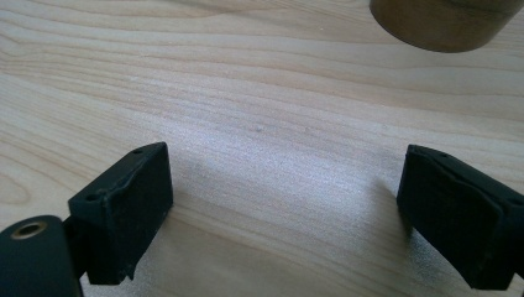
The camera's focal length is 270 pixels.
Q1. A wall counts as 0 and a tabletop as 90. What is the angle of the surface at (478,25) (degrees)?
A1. 3 deg

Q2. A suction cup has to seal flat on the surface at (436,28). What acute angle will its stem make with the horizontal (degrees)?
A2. 0 deg

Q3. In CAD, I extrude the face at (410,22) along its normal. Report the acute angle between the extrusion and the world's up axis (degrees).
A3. 89 deg

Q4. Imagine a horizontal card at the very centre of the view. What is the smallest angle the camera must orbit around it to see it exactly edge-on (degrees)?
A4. 64 deg

